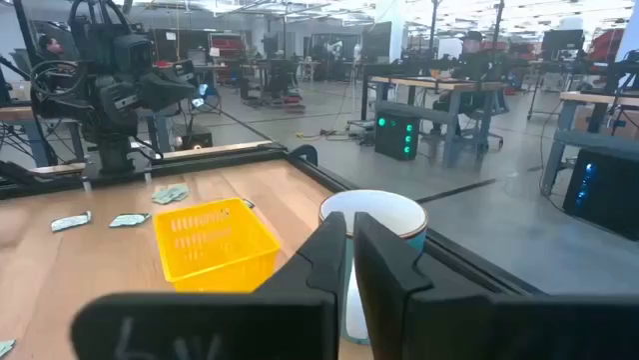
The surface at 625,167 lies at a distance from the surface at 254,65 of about 4.2 m.
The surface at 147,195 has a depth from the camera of 0.6 m.
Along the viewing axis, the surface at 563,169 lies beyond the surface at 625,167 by 0.8 m.
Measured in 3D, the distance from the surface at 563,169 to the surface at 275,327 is 3.7 m.
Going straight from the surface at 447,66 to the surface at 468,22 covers 1.1 m.
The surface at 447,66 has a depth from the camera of 3.2 m.
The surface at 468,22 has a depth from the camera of 3.8 m.
